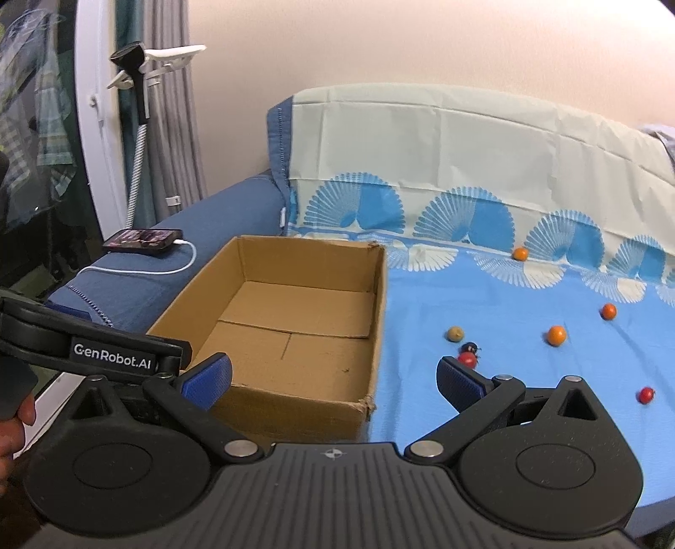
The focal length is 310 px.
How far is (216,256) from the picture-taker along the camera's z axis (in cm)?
50.1

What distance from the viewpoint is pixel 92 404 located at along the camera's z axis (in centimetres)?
6.9

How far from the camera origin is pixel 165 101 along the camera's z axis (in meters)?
0.82

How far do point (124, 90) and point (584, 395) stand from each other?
1.19m

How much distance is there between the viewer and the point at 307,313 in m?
0.53

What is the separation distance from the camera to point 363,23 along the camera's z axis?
27.33 inches

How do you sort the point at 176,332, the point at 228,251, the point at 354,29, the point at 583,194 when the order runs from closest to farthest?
the point at 176,332
the point at 228,251
the point at 583,194
the point at 354,29

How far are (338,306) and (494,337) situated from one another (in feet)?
0.93

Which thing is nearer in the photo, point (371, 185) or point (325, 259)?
point (325, 259)

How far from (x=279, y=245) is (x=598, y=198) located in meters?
0.81

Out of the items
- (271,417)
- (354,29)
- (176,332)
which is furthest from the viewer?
(354,29)

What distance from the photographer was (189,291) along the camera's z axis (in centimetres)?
42.7

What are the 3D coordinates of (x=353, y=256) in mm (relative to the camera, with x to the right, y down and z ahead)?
(33, -47, 550)

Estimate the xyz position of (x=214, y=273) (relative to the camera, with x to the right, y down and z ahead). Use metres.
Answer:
(-0.199, -0.015, 0.496)

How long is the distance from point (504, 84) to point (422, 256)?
570 millimetres

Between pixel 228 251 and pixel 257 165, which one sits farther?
pixel 257 165

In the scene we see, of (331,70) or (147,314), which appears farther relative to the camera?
(331,70)

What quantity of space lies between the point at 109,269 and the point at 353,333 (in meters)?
0.41

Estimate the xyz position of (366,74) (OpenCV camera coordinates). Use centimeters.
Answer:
(9.2, -61.3, 78.2)

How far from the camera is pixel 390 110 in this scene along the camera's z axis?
696 millimetres

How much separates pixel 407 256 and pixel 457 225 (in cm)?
15.9

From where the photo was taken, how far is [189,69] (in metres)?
0.89

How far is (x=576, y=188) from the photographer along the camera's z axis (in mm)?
610
